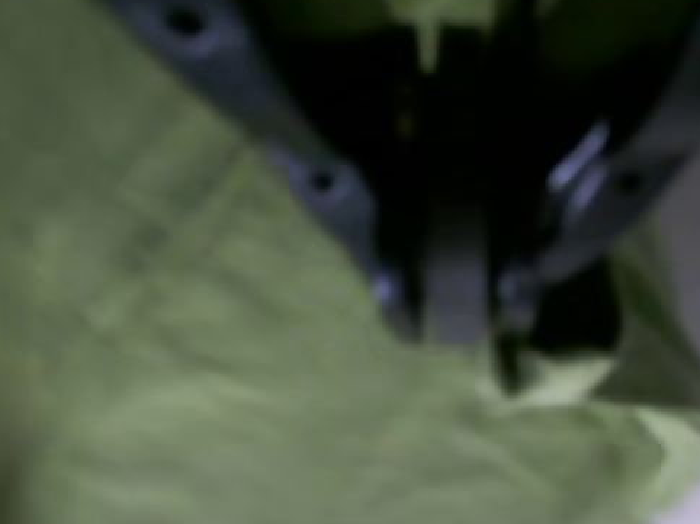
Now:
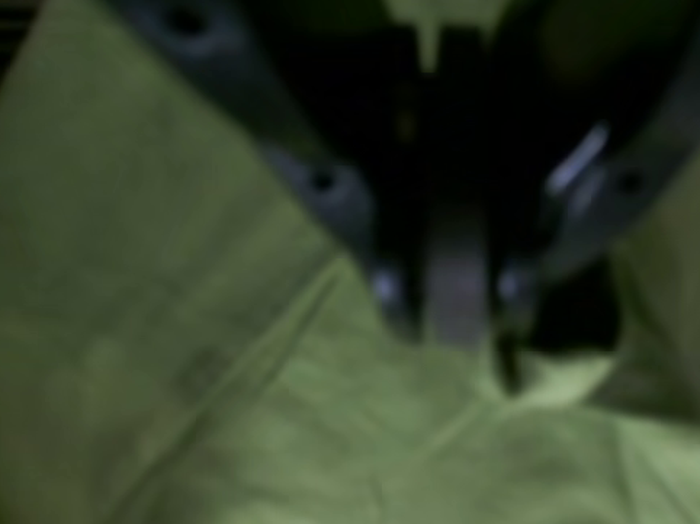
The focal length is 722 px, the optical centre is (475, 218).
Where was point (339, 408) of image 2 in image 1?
[277, 285]
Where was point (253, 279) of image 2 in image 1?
[189, 165]
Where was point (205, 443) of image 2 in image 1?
[154, 315]
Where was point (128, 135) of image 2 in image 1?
[57, 22]
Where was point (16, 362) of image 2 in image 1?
out of view
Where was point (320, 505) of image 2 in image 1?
[264, 369]
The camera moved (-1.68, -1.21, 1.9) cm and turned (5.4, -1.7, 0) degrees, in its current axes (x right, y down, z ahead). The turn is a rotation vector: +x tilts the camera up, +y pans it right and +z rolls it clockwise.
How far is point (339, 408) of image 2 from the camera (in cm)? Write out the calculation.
In image 1: (277, 285)
Lens distortion: small
With the camera's turn undone = (277, 285) rotated by (-5.4, 1.7, 0) degrees = (297, 354)
Shift in y = 354 - 408 = -54 px
Pixels from centre = 354 - 218 = 136 px
Depth = (focal length * move down - pixels from centre * move ahead) / shift = (722 * (-1.21) - 136 * 1.9) / (-54) = (-873.62 - 258.4) / (-54) = -1132.02 / (-54) = 21.0 cm
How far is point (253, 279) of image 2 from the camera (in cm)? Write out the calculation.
In image 1: (189, 165)
Lens distortion: too large to triangulate
Depth by eye: about 20.8 cm
